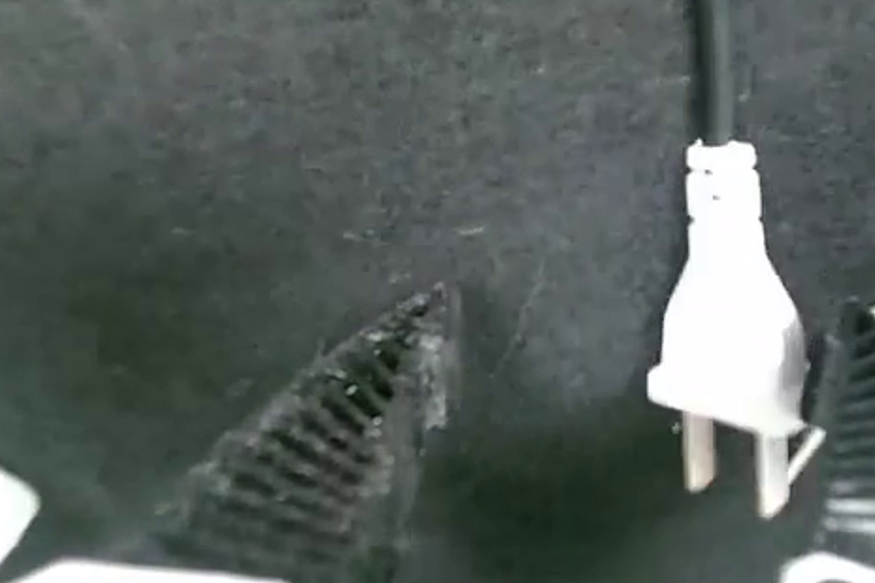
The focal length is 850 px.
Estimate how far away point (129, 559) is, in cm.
8.0
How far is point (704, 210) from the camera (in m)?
0.134
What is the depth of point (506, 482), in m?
0.148
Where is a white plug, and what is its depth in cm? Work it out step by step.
Location: (734, 365)
Opposite edges: (667, 314), (802, 338)
Span in the image = sqrt((802 - 667)**2 + (338 - 314)**2) = 137 px
Actual span ~ 2.2 cm
Distance = focal length * actual span / span in the image = 850 * 2.2 / 137 = 13.6 cm
